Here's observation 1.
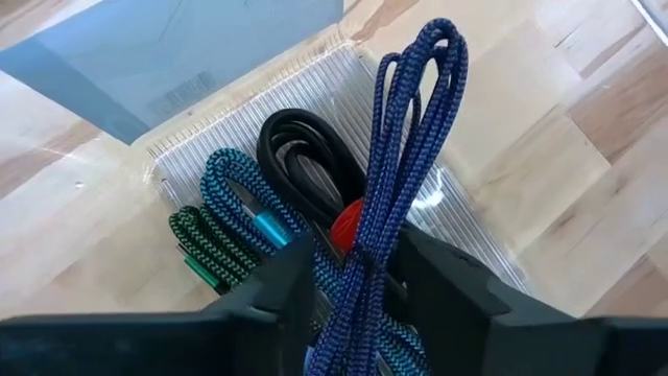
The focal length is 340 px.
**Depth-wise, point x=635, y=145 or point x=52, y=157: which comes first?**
point x=52, y=157

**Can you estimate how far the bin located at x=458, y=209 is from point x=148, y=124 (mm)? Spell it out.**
one hundred fifty-two millimetres

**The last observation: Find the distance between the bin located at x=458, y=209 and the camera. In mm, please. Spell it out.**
one hundred sixty-four millimetres

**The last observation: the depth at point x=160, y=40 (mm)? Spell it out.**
one hundred sixty millimetres

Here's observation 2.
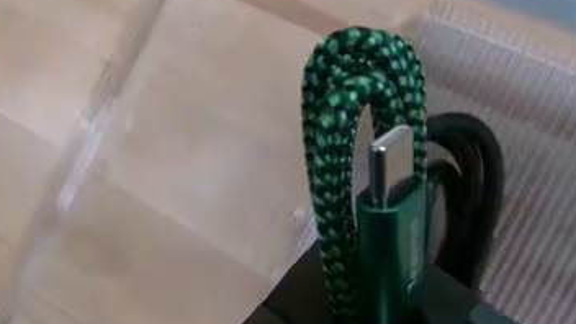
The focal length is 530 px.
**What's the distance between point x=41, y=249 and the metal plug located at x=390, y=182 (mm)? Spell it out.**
one hundred ninety-six millimetres

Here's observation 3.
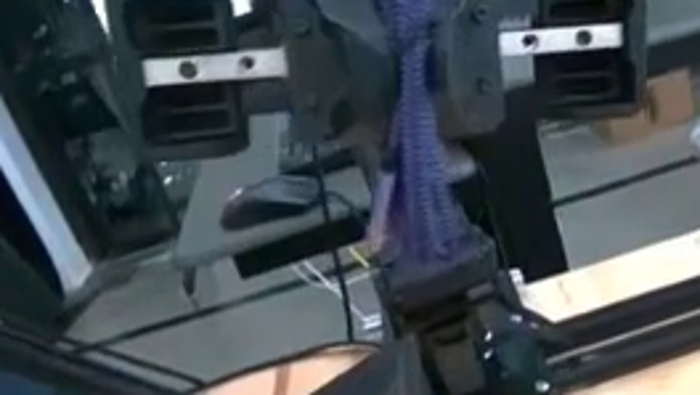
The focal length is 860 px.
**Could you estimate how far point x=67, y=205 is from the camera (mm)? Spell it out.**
three thousand six hundred ninety-seven millimetres

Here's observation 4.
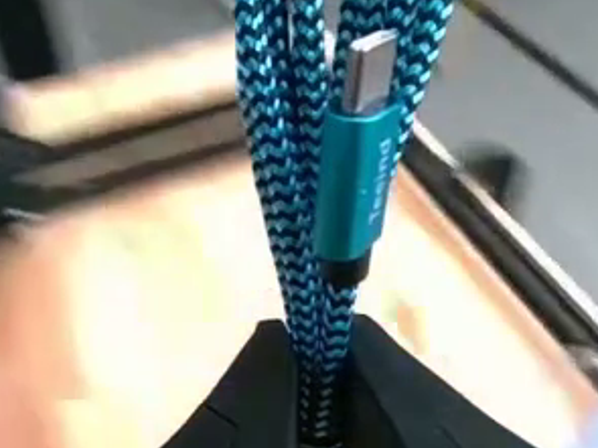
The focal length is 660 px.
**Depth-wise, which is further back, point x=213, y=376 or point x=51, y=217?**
point x=51, y=217

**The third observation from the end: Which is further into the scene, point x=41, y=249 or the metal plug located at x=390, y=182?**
point x=41, y=249

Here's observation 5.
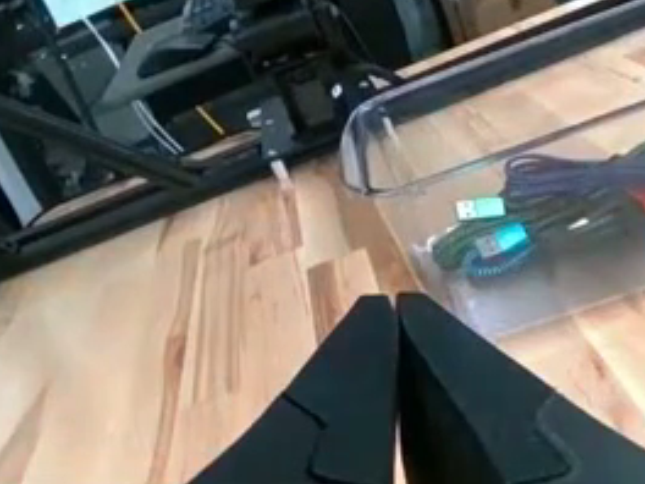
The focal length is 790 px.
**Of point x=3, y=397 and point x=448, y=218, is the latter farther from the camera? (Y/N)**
N

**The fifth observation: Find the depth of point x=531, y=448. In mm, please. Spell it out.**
sixty-four millimetres

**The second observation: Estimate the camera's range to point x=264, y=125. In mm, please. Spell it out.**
one hundred ninety-four millimetres

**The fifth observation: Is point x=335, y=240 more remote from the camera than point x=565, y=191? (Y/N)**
Y

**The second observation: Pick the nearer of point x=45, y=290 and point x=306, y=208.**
point x=306, y=208

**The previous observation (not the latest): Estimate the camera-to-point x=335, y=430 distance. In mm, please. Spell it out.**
eighty-two millimetres

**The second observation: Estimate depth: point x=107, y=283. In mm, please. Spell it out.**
two hundred eleven millimetres

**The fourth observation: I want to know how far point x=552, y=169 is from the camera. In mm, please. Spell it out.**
one thousand nine hundred twenty millimetres

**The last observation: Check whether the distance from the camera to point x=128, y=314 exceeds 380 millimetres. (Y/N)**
Y

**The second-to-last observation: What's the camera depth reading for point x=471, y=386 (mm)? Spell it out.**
four hundred twenty-eight millimetres

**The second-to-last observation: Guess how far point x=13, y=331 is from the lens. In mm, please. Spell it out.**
four hundred forty-six millimetres

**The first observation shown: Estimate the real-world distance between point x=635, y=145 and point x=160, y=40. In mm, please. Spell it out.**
two hundred forty-eight millimetres

